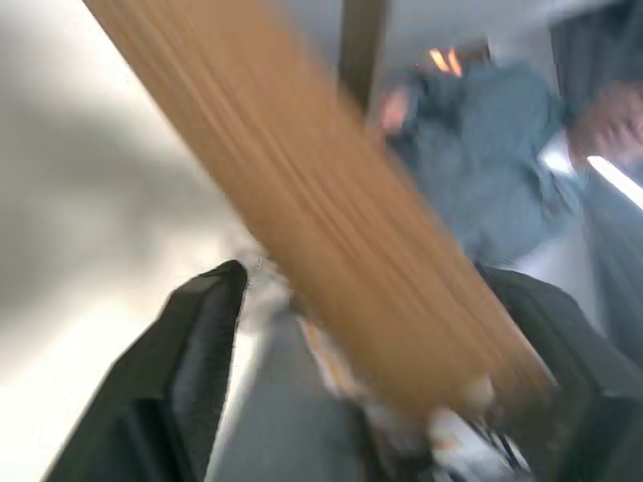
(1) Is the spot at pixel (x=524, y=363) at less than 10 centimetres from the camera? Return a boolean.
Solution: True
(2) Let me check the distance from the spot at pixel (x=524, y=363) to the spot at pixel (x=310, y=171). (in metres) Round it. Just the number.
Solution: 0.05
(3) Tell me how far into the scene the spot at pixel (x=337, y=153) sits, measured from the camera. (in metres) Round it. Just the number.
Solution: 0.08
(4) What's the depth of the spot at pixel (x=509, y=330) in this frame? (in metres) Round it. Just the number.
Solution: 0.07
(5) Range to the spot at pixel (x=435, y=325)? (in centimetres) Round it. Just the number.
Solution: 7
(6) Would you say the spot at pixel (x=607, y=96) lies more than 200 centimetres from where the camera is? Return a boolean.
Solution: False
